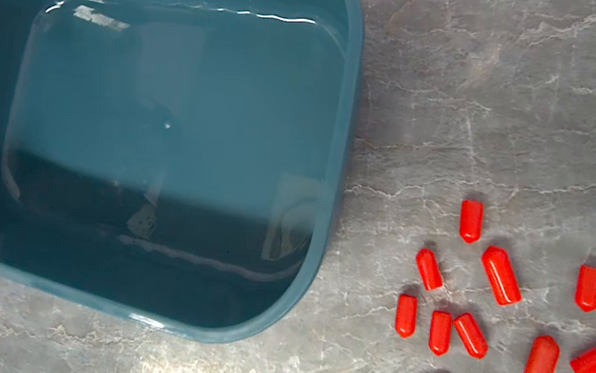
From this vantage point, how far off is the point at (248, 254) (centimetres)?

About 24.7 centimetres.

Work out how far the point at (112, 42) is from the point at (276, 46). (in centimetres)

Somewhere around 10.4 centimetres.

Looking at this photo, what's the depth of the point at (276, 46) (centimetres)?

Depth: 24.6 centimetres.

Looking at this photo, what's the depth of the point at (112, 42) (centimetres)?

Looks like 27.7 centimetres.

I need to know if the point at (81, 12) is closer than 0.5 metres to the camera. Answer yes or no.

yes

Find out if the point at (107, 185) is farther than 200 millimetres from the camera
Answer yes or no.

yes

